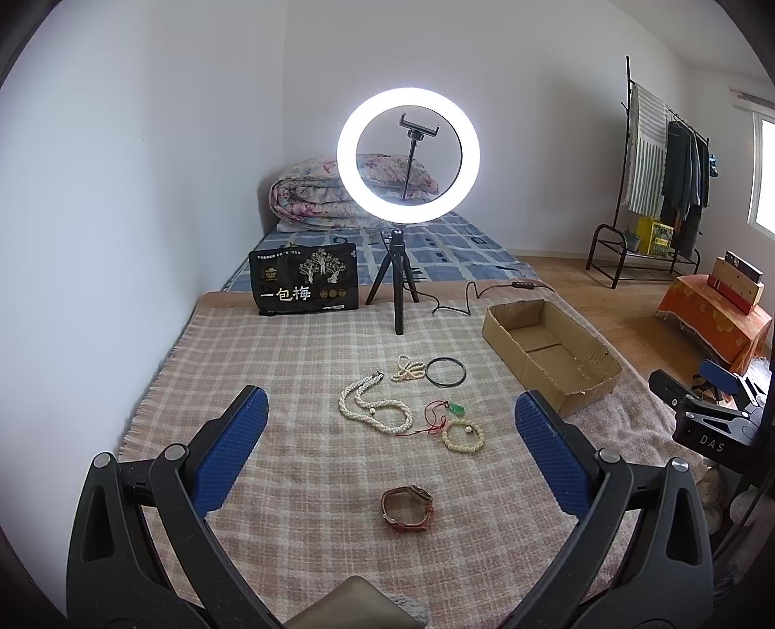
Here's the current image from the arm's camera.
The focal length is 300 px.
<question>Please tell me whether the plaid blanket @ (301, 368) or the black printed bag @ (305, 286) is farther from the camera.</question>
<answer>black printed bag</answer>
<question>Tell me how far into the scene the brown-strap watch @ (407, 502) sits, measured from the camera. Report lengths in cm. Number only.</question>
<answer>29.4</answer>
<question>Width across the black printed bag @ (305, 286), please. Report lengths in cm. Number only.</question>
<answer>14.9</answer>
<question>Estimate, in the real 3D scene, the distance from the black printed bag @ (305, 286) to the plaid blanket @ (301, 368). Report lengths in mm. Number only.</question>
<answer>204</answer>
